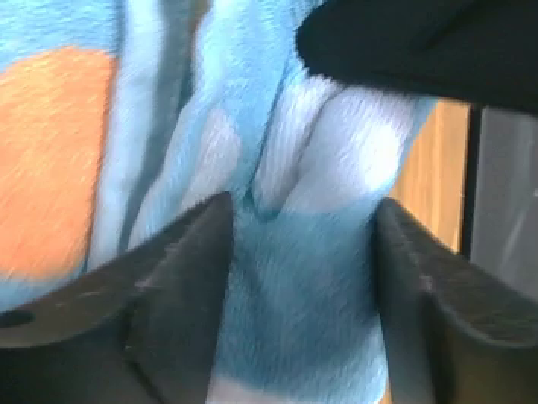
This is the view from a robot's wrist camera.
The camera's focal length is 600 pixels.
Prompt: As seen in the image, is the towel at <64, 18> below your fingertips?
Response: no

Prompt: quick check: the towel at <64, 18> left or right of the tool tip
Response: left

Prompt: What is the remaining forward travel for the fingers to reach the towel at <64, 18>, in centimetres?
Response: 1

